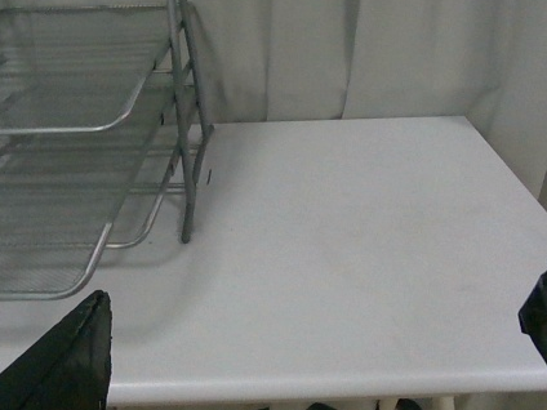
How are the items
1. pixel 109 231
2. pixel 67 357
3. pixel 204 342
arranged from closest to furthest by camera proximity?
pixel 67 357 < pixel 109 231 < pixel 204 342

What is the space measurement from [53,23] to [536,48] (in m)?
0.632

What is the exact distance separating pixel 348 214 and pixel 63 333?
0.526 m

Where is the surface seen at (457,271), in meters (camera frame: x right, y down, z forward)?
(0.180, 0.065, 0.512)

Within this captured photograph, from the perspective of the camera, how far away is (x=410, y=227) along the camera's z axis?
574mm

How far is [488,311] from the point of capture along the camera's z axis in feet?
1.532

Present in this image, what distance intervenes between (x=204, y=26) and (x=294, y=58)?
0.447 ft

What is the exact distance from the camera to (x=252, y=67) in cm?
74.5

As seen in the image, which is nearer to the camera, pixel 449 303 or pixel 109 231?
pixel 109 231

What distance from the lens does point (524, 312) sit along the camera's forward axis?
0.353 ft

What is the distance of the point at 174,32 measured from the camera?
524 mm

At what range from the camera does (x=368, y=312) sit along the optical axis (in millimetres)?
469

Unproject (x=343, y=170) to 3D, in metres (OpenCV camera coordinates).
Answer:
(0.091, -0.045, 0.675)

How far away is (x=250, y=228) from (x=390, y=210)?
0.536ft

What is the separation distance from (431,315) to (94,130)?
0.332 m

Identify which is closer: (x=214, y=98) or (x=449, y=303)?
(x=449, y=303)

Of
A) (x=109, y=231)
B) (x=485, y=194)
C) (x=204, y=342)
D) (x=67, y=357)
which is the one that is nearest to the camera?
(x=67, y=357)

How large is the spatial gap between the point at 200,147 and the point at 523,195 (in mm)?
412

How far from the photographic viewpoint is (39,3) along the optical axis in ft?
2.044

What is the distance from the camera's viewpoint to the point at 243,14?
699mm

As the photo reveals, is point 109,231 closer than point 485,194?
Yes

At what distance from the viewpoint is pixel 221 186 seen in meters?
0.647

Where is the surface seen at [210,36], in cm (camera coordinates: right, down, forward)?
(-8.7, -23.5, 70.3)
